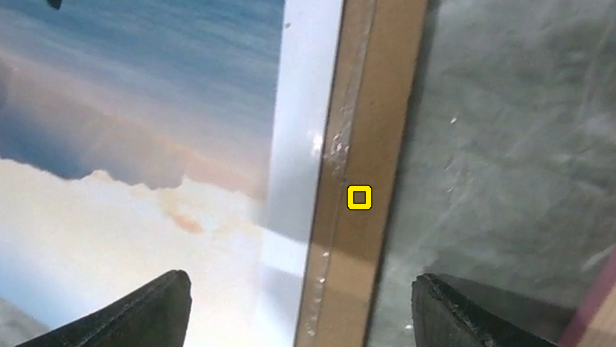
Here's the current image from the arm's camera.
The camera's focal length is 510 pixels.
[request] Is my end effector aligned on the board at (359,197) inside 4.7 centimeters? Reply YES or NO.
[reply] YES
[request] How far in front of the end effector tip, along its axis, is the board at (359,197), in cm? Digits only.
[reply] 2.0
